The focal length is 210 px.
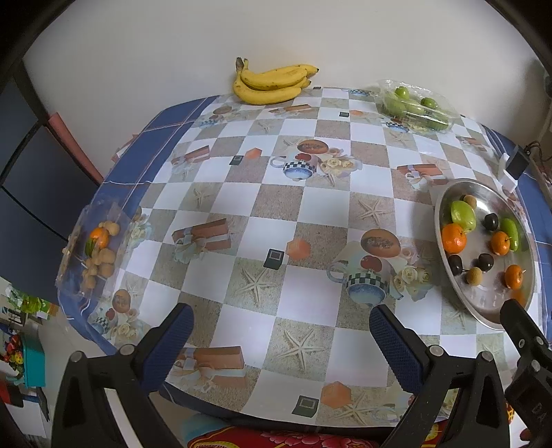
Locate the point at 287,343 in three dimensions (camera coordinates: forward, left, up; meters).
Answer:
(0.211, -0.008, -0.109)

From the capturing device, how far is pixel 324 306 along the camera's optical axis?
0.224 m

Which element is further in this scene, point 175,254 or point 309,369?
point 175,254

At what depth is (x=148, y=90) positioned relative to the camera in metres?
0.511

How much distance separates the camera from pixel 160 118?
1.794ft

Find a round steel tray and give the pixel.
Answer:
[489, 309]

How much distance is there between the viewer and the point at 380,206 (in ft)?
0.885

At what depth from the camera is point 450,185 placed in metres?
0.230

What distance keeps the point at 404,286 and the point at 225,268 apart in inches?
8.74

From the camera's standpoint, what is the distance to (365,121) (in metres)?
0.359

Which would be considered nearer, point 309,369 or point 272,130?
point 309,369

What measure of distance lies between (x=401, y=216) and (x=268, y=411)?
294mm

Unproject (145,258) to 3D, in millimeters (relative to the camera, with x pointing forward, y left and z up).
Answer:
(293, 217, -25)

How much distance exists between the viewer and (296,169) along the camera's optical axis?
1.052 ft

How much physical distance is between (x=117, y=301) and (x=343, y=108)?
585 mm

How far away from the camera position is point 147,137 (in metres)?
0.496

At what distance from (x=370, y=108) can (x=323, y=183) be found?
278 millimetres

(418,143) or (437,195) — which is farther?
(418,143)
